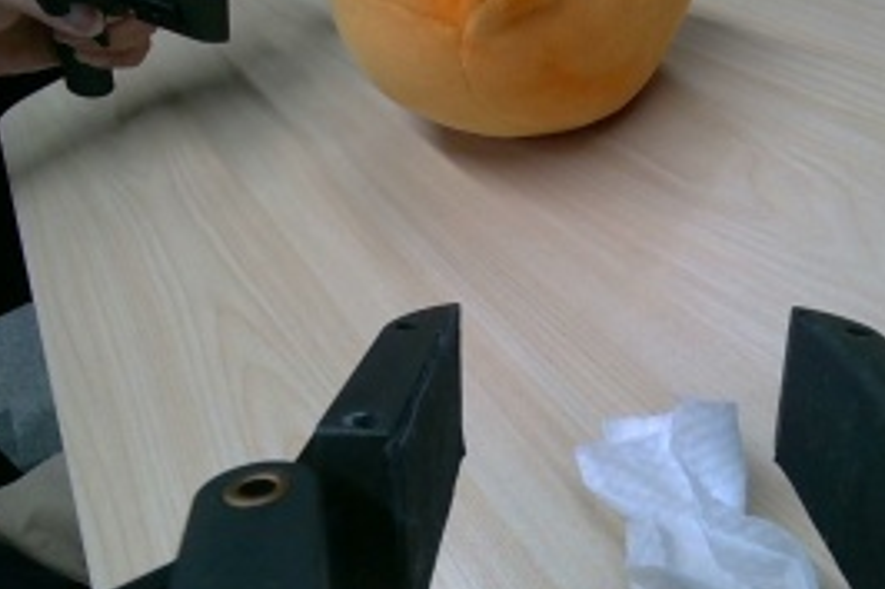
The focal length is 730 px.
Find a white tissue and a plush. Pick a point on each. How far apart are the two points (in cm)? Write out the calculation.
White tissue: pixel (716, 564), depth ≈ 14.5 cm
Plush: pixel (510, 8), depth ≈ 22.2 cm
Difference across the image ≈ 15.1 cm
Depth difference = 22.2 - 14.5 = 7.7 cm
Straight-line distance = √(difference across the image² + depth difference²) = √(15.1² + 7.7²) = 16.9 cm
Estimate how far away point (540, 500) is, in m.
0.189
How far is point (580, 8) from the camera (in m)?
0.229
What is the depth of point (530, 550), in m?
0.180
